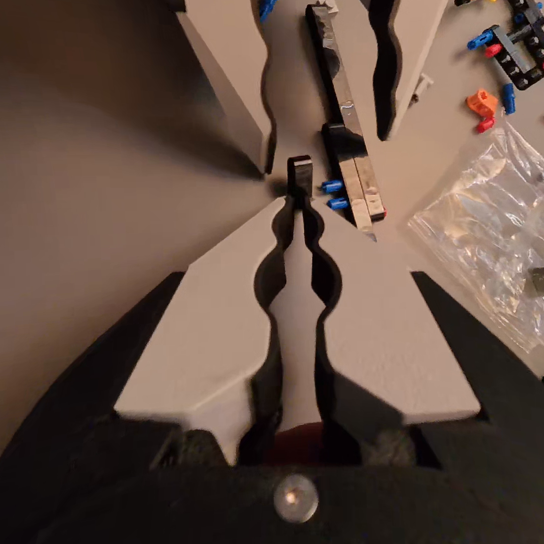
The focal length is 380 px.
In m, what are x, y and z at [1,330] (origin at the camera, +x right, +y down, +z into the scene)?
(-0.085, 0.017, 0.130)

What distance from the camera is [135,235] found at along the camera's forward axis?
0.141 metres

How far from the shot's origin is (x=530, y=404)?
0.212 feet

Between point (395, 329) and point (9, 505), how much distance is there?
68 mm

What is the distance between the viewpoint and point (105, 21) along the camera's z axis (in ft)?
0.467

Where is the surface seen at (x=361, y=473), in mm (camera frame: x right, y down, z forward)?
(13, 27, 54)

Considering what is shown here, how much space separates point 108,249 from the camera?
0.139 metres

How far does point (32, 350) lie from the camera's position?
0.431 ft

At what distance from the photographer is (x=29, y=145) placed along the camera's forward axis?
0.439 feet

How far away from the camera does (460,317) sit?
3.18 inches

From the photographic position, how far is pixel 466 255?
0.587ft

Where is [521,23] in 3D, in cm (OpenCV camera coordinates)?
(14.7, -14.7, 19.9)

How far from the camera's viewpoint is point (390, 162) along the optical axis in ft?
0.565
